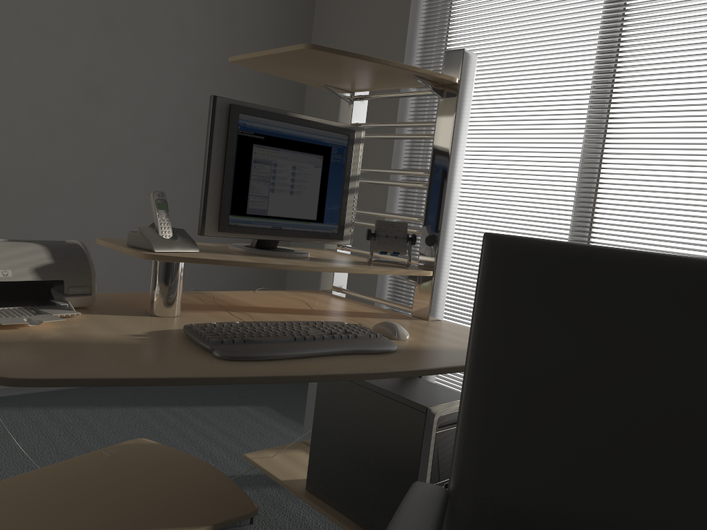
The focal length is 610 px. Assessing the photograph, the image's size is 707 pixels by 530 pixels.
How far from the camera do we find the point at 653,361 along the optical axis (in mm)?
798

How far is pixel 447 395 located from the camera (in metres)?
1.74

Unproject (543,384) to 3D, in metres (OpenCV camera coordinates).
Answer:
(0.25, 0.16, 0.81)

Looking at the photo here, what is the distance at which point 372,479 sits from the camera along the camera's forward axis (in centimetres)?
175

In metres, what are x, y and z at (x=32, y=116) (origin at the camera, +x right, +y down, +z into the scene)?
(-1.45, -0.67, 2.76)

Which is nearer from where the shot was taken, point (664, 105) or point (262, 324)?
point (262, 324)

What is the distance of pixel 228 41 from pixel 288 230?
1.98 m

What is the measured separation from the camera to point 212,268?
11.5 feet

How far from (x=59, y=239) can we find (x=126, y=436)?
1021 mm

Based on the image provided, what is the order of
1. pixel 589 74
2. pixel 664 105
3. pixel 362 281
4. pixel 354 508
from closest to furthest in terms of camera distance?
1. pixel 354 508
2. pixel 664 105
3. pixel 589 74
4. pixel 362 281

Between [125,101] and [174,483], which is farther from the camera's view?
[125,101]

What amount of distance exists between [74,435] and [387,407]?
1492 mm

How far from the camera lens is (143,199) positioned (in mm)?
3167

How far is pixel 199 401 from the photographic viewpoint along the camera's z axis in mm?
3070

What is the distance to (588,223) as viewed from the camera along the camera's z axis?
8.54 feet

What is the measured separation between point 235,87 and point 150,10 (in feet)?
1.92

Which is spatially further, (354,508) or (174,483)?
(354,508)

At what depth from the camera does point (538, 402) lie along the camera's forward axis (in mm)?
806

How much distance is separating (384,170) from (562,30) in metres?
1.16

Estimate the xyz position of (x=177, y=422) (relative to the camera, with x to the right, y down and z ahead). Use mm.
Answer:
(-793, 712, 2763)

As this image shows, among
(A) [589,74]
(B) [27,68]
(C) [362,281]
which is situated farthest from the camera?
(C) [362,281]

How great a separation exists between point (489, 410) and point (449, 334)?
3.03ft

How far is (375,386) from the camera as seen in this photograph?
5.74 feet
